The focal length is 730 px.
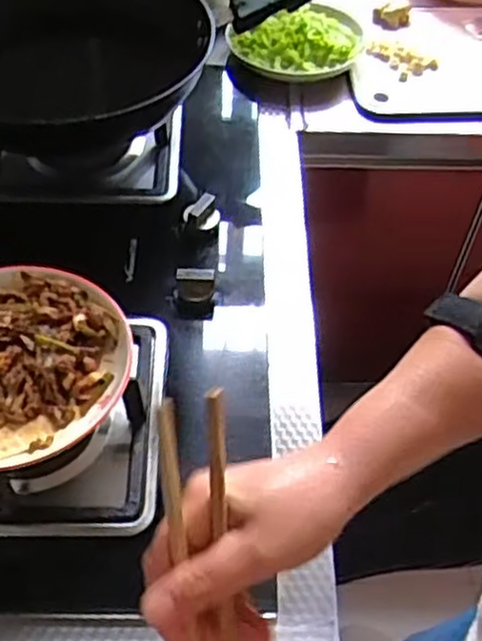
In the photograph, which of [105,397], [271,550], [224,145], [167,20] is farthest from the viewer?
[224,145]

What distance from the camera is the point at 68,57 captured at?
0.903 metres

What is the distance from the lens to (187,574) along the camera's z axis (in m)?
0.337

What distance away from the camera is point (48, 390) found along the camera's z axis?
0.603 metres

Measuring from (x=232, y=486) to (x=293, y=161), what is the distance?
72.6 cm

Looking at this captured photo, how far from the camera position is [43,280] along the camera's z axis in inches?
25.92

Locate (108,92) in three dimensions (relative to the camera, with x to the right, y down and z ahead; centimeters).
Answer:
(-17.2, -29.4, 94.4)

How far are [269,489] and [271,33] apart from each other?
2.699ft

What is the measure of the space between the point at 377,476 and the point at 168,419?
0.114 m

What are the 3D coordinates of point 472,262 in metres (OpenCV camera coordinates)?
(0.409, -0.103, 1.276)

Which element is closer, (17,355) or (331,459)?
(331,459)

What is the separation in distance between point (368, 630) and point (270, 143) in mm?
870

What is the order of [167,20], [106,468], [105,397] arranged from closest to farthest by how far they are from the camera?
[105,397] < [106,468] < [167,20]

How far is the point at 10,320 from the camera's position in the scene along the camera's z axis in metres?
0.629

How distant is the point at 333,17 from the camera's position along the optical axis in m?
1.058

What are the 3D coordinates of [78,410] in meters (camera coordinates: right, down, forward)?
(-0.134, 0.075, 0.599)

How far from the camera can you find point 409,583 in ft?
4.422

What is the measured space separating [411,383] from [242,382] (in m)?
0.325

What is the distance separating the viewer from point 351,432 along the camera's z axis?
38.1 centimetres

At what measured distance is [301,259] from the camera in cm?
113.3

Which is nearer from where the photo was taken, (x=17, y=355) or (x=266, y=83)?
(x=17, y=355)

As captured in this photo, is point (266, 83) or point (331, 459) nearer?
point (331, 459)

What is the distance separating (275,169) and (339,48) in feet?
0.619
